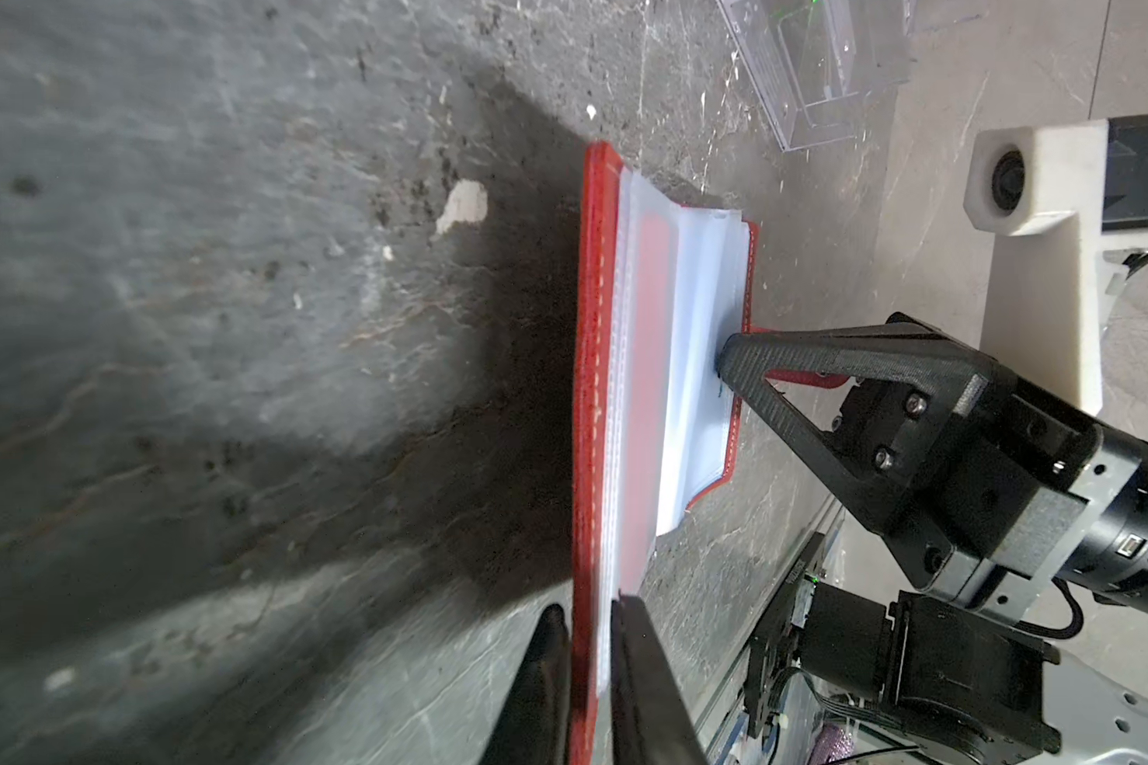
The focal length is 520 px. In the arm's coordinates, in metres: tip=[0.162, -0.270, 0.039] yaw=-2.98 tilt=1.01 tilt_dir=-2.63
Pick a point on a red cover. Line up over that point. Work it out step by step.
Red cover: pixel (589, 386)
Spot straight below the gripper: (473, 587)
Gap right in the picture: about -0.001 m
Gap up in the picture: about 0.046 m
Picture right, in the arm's axes = (cos(yaw), sin(yaw)) = (cos(-2.98), sin(-2.98)) = (-0.987, -0.161)
Picture up, in the arm's axes = (-sin(yaw), cos(yaw)) = (0.161, -0.987)
Move = gap right * picture right + gap up * picture up = -0.001 * (-0.987, -0.161) + 0.046 * (0.161, -0.987) = (0.008, -0.045) m
Goal = tip + move = (0.162, -0.270) + (0.008, -0.045) = (0.170, -0.315) m
Length of the move = sqrt(0.008^2 + (-0.045)^2) = 0.046 m
Lined up to begin with (within 0.02 m)? 0.046 >= 0.02, so no
